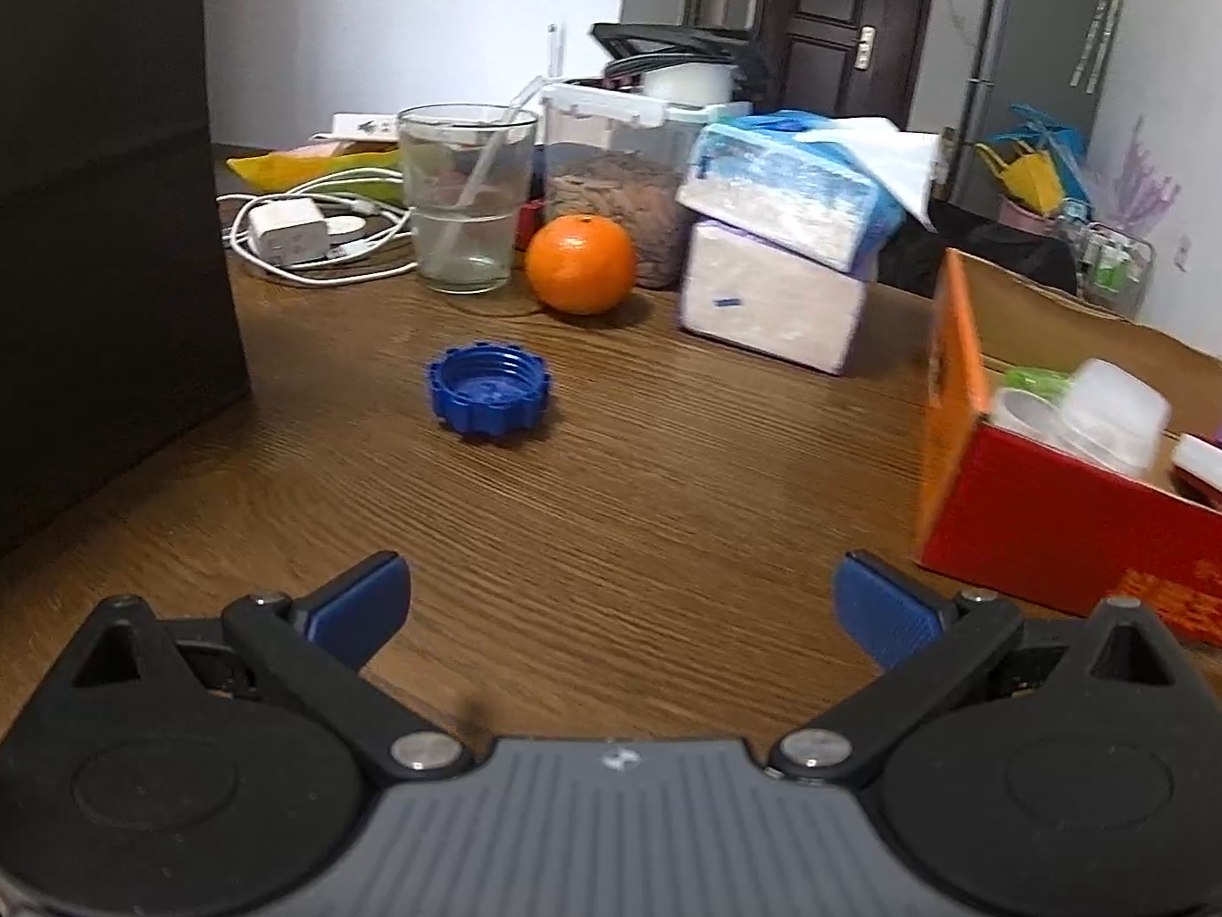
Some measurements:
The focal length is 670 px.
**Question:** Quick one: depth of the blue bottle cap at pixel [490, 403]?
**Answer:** ~27.0 cm

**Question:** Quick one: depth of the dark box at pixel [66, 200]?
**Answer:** ~17.1 cm

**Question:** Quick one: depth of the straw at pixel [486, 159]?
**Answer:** ~35.7 cm

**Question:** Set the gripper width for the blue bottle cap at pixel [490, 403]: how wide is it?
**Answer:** ~5.2 cm

